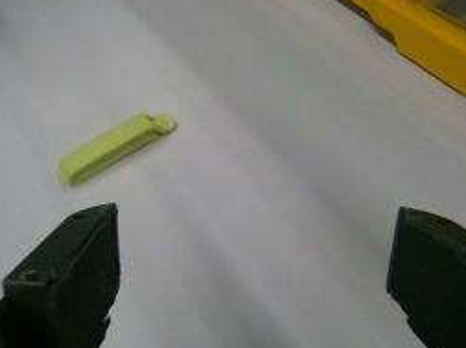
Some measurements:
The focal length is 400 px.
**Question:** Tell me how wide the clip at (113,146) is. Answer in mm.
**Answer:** About 16 millimetres, judging by the image.

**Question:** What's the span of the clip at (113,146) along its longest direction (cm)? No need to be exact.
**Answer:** I make the clip at (113,146) about 7 centimetres.

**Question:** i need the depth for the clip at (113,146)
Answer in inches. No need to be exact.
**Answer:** Roughly 8 inches.

